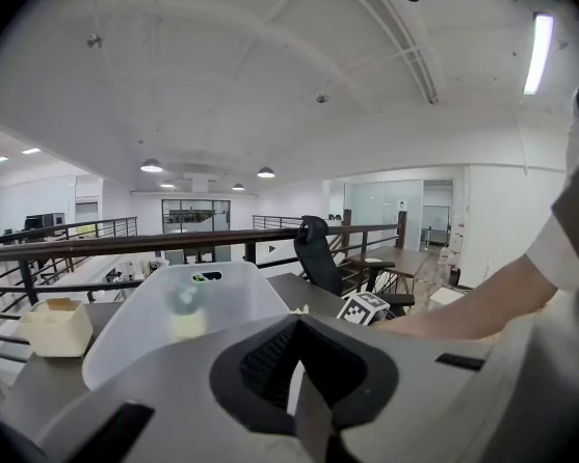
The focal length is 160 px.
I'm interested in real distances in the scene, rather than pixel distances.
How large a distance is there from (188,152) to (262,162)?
2721 mm

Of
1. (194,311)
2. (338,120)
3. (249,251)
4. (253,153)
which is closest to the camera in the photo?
(194,311)

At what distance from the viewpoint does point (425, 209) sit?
13.131 ft

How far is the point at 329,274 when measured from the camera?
1.005 m

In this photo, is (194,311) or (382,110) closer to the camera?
(194,311)

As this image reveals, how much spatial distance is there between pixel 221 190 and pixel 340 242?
5422 millimetres

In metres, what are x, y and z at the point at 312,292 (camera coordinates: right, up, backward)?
(0.111, -0.294, -0.721)

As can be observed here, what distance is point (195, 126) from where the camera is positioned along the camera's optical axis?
326.1 centimetres

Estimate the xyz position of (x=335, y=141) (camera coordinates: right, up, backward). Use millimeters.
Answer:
(1169, 2330, -3660)

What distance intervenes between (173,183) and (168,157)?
4.093 feet

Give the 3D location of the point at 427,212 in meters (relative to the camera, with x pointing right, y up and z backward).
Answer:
(4.343, 0.637, -3.965)

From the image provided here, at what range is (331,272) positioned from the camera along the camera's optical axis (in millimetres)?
1041

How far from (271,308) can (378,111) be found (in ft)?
13.629

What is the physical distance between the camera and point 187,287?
1.218 ft

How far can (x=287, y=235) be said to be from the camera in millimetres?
1024

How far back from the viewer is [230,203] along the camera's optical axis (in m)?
6.648

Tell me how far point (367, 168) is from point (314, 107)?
1810mm

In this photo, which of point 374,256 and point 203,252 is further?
point 203,252

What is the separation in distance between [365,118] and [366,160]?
0.999 m

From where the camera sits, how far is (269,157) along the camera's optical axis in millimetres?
5685

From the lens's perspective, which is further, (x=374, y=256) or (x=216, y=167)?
(x=216, y=167)

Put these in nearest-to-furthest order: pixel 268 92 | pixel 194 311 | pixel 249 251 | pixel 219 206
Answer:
pixel 194 311 < pixel 249 251 < pixel 268 92 < pixel 219 206

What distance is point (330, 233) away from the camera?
1.263 m
